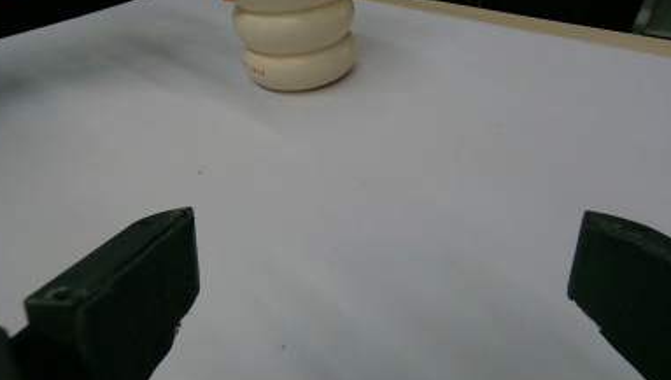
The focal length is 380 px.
Operator: Compute the depth of the spot at x=342, y=53 in camera coordinates.
Robot: approximately 32.1 centimeters
Operator: How far away from the viewer does the spot at x=342, y=270 sit?
Robot: approximately 19.4 centimeters
Operator: distance from camera to the spot at x=323, y=370?
Robot: approximately 15.8 centimeters
Operator: The spot at x=342, y=53 from the spot at x=395, y=27, distance?
Robot: approximately 13.3 centimeters
